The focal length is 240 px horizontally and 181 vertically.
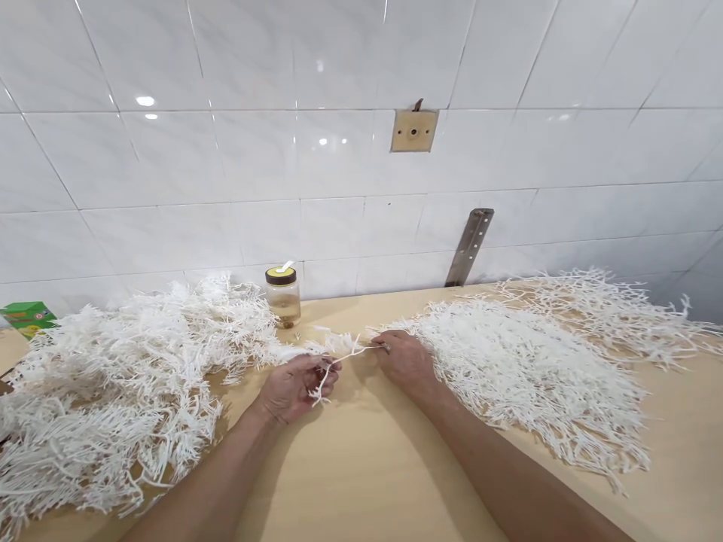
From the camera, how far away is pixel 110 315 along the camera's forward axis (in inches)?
17.61

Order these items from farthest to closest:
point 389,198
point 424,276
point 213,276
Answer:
point 424,276
point 389,198
point 213,276

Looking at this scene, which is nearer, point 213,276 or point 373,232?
point 213,276

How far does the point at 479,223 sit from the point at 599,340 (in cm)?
41.2

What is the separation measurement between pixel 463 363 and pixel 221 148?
0.670 meters

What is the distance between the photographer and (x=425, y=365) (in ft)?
1.348

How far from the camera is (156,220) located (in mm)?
411

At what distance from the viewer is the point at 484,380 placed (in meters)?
0.453

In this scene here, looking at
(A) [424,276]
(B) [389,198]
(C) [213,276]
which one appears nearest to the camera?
(C) [213,276]

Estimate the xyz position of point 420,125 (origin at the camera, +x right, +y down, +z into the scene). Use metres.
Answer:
(0.106, -0.377, 0.513)

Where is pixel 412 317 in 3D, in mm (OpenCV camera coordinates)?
(112, 148, 619)

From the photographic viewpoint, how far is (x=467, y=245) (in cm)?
75.3

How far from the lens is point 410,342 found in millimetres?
432

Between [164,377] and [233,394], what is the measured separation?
0.391 feet

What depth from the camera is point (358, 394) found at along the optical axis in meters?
0.408

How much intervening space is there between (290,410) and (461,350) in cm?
32.6

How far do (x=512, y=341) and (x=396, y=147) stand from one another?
556mm

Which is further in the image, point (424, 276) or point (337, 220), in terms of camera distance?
point (424, 276)

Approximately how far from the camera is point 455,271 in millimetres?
805

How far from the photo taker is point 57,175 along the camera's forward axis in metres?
0.308

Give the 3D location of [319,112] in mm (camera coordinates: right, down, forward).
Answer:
(-78, -382, 430)

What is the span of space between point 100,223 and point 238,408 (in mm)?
540

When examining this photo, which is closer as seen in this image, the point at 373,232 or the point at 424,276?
the point at 373,232
